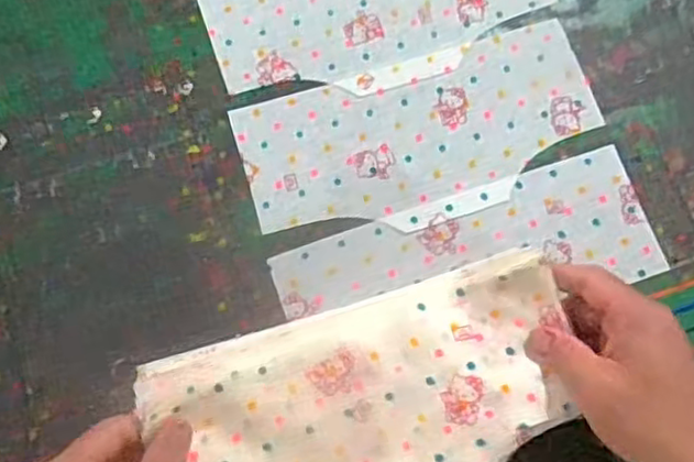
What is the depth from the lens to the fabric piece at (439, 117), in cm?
57.5
